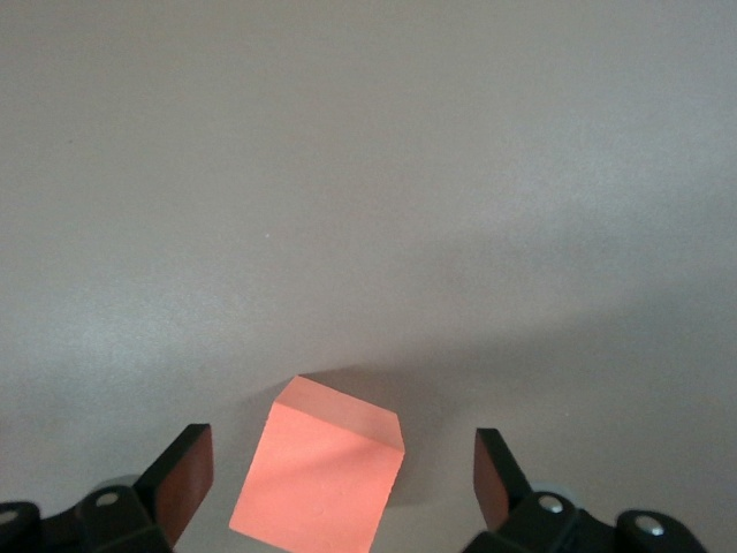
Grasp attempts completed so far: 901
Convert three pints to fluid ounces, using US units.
Three US pints equal 48 US fluid ounces.
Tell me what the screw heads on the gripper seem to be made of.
Shiny metal
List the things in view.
A salmon-orange block, two dark gripper fingers with screws, and a plain grey surface
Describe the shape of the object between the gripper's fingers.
It is a block with flat faces and straight edges.
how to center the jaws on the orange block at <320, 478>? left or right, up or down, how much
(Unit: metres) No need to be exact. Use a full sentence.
The sideways and vertical offset from the gripper's axis to the orange block at <320, 478> is 0.01 m left and 0.03 m down.
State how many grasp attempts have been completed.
901 grasp attempts
